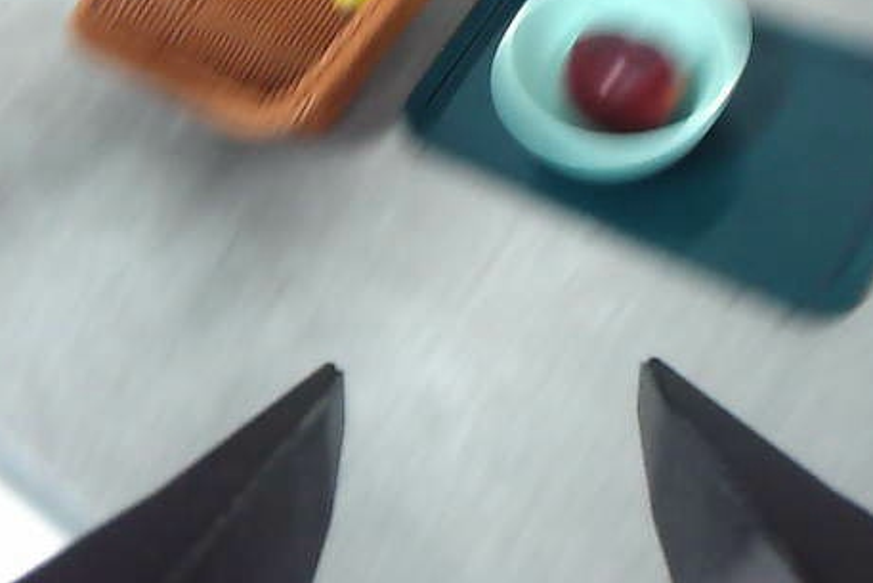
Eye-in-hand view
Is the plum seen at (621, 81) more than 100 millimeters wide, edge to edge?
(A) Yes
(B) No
(B) No
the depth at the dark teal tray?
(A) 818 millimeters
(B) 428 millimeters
(B) 428 millimeters
